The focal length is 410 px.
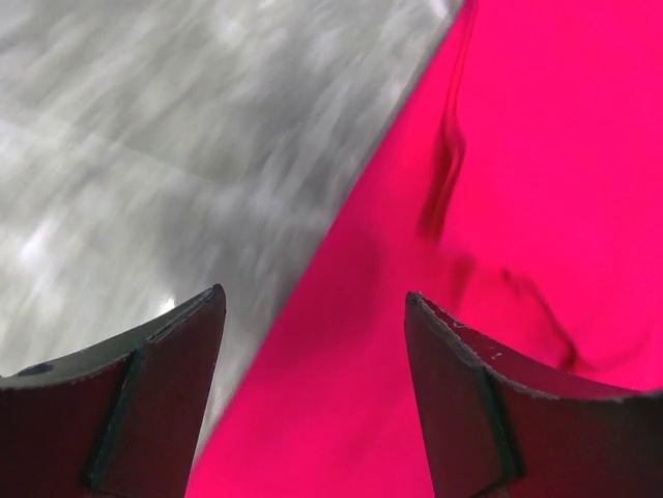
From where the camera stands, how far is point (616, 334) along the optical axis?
20.6 centimetres

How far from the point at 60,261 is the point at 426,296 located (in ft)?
0.501

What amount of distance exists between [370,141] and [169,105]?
0.084 metres

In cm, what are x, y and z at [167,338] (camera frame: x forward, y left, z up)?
(9.9, 4.0, -2.1)

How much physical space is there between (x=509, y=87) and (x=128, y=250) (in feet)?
0.576

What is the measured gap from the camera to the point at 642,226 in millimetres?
200

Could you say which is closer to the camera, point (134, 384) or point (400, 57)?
point (134, 384)

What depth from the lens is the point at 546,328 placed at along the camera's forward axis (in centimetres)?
19.6

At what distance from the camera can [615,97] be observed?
0.608ft

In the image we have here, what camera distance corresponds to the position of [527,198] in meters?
0.186

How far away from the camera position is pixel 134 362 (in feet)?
0.275

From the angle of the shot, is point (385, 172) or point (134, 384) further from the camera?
point (385, 172)

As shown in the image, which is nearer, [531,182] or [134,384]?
[134,384]

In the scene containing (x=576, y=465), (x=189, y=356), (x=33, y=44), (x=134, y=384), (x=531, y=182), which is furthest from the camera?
(x=531, y=182)

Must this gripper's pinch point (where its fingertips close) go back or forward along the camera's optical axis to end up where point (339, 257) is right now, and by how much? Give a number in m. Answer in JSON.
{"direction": "forward", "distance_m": 0.023}

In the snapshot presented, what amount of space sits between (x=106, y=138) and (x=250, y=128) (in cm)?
5.6

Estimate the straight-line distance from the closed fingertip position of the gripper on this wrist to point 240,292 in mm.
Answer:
41

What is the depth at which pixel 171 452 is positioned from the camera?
103 millimetres

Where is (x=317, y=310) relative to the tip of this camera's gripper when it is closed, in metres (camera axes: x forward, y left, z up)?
(0.024, -0.001, -0.007)

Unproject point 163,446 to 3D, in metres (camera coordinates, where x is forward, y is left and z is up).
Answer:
(0.098, 0.041, -0.047)

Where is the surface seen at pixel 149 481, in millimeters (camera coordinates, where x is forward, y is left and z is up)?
(91, 41, -52)

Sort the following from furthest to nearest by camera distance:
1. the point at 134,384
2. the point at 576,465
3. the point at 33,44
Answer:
1. the point at 33,44
2. the point at 134,384
3. the point at 576,465

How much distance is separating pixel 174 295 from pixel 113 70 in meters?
0.091

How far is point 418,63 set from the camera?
0.584 feet

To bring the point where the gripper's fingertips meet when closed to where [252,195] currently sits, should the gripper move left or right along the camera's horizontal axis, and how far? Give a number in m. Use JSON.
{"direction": "left", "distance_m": 0.027}

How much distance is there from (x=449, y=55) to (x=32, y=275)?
190mm

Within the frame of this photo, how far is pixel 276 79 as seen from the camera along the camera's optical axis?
167 mm
